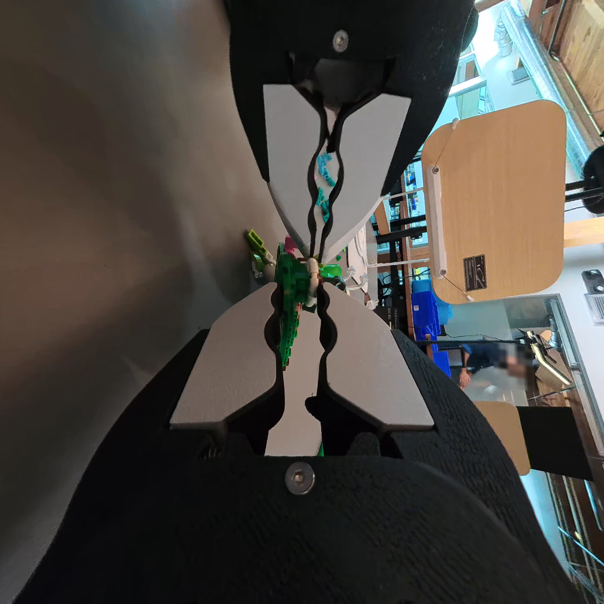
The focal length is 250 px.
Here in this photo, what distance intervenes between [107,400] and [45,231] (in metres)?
0.07

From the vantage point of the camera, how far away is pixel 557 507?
2.93 meters

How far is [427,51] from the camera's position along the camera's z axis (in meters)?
0.10

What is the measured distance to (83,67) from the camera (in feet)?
0.37

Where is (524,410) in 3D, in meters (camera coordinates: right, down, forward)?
(1.152, 0.561, 1.311)

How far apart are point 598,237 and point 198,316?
11.318 ft

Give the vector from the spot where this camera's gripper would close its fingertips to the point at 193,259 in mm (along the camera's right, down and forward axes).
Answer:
(-67, -19, 14)

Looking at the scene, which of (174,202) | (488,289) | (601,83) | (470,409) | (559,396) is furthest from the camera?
(601,83)

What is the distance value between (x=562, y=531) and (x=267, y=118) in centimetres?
483.0

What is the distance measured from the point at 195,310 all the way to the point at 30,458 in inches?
3.48

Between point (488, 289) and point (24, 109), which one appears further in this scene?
point (488, 289)

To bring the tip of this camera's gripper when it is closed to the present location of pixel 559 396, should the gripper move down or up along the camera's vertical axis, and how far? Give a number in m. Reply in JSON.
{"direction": "down", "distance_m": 1.208}

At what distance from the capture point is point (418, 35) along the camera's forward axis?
0.302 ft

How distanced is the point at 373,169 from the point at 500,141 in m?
0.51

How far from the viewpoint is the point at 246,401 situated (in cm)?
6.9

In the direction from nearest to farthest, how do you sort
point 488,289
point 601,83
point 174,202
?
point 174,202 → point 488,289 → point 601,83

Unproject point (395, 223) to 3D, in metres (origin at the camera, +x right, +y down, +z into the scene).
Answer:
(0.771, -0.641, 2.079)

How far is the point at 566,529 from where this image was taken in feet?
9.36

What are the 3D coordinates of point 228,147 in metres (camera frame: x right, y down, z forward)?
(-0.058, -0.122, 0.199)

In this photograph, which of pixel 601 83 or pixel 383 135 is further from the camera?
pixel 601 83

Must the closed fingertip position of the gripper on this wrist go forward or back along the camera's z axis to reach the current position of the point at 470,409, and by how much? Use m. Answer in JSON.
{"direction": "back", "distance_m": 0.078}

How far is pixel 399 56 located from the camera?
3.84 inches

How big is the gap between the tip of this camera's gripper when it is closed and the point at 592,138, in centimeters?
529.7

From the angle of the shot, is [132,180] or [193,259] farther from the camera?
[193,259]

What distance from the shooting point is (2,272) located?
8.6 centimetres

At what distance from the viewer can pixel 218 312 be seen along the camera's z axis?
0.570 ft

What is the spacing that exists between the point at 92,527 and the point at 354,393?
61 mm
